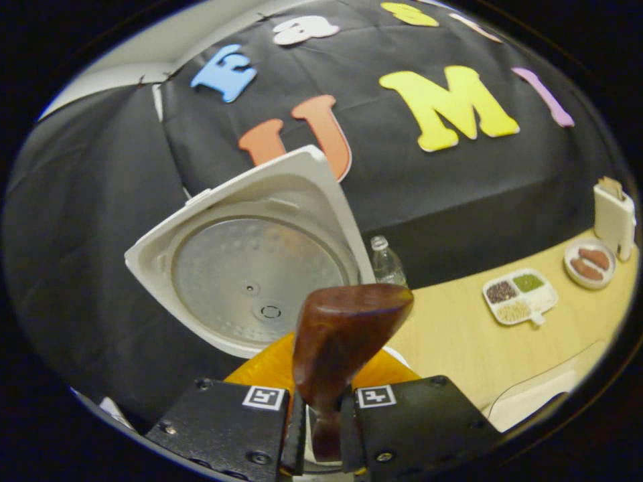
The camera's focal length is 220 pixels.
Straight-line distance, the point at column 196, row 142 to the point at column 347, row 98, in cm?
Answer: 47.0 centimeters.
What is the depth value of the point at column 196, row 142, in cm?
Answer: 51.7 centimeters.
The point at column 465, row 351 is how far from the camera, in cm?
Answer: 27.6 centimeters.
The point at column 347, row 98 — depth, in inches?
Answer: 18.1 inches.
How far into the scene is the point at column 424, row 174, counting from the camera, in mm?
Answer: 485 millimeters.
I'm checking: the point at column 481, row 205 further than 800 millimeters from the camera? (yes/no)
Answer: No.
